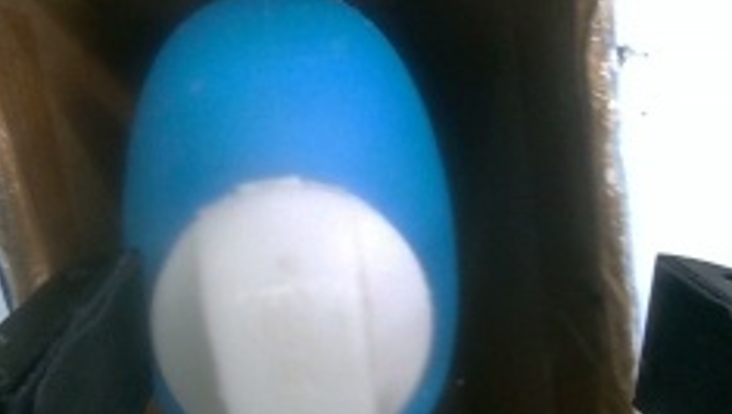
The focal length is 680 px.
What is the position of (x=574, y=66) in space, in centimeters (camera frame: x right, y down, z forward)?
(3.3, -2.2, 11.1)

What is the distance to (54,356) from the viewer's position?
6.6 centimetres

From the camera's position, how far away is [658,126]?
0.279m

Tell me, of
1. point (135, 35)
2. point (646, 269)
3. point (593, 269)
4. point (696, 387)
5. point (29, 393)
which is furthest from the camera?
point (646, 269)

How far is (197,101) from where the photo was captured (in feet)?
0.286

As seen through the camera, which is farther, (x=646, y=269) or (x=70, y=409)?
(x=646, y=269)

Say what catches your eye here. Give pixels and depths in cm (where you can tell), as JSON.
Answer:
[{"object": "bottle", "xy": [291, 122], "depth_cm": 8.3}, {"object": "white cap", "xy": [291, 337]}]

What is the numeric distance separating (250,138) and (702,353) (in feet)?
0.198

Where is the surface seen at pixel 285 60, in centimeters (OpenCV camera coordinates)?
(-1.1, -1.9, 8.8)

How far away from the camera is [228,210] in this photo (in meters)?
0.067

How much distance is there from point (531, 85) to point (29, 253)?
93 millimetres

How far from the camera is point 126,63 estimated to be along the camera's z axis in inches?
7.16

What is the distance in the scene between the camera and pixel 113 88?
168 mm

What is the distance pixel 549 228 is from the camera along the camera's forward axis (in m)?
0.127

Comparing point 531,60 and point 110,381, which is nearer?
point 110,381

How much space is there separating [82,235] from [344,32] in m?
0.062

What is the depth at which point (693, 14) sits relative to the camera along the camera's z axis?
10.89 inches
